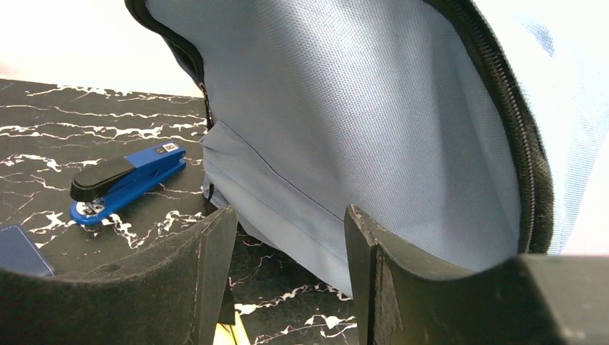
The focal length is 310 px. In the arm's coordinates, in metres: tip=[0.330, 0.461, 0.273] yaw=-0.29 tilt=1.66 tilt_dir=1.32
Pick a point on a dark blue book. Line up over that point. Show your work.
Dark blue book: at (24, 260)
Where the gripper would land: below the image
Error right in the image ≈ -0.192 m
Error up in the image ≈ 0.062 m
Image right, in the arm's axes = (cos(yaw), sin(yaw)) = (cos(-0.29), sin(-0.29)) = (0.958, -0.286)
Image up, in the arm's axes = (-sin(yaw), cos(yaw)) = (0.286, 0.958)
Move = error right × image right + error up × image up = -0.192 × (0.958, -0.286) + 0.062 × (0.286, 0.958) = (-0.166, 0.114) m
New position = tip + move = (0.330, 0.461) + (-0.166, 0.114) = (0.164, 0.575) m
Length of the move = √((-0.166)² + 0.114²) = 0.201 m
Lined up already (within 0.02 m)? 0.201 ≥ 0.02, so no
